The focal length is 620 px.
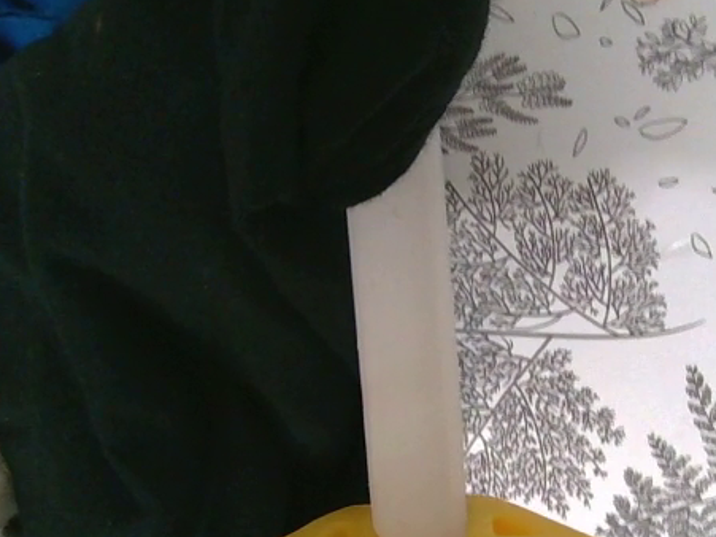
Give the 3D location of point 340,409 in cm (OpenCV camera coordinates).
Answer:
(-0.3, 2.1, 9.2)

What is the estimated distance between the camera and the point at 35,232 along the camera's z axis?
101mm

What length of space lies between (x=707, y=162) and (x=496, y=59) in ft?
0.212

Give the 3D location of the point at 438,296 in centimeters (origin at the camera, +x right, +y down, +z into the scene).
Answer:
(1.0, 0.3, 7.4)

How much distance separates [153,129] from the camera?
0.301 feet

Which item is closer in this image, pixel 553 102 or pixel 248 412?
pixel 248 412

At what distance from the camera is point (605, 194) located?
0.533ft

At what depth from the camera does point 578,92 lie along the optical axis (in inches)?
6.53

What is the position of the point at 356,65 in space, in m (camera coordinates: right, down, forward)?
(0.000, -0.023, 0.071)

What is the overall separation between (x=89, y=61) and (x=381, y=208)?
52 mm

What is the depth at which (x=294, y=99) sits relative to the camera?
7.5 cm

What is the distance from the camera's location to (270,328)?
0.302ft

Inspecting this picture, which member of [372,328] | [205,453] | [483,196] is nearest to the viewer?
[372,328]

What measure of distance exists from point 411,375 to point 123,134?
5.5 centimetres

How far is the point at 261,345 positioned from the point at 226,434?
17 millimetres

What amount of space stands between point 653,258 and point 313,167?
117 mm

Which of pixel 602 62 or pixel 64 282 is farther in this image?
pixel 602 62

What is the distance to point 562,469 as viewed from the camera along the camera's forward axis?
0.557 ft

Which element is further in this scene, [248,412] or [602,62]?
[602,62]

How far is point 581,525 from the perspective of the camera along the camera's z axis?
16.7 cm

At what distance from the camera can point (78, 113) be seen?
97 mm

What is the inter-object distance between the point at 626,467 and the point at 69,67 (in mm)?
157

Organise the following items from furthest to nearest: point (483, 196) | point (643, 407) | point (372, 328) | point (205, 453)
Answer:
point (483, 196), point (643, 407), point (205, 453), point (372, 328)
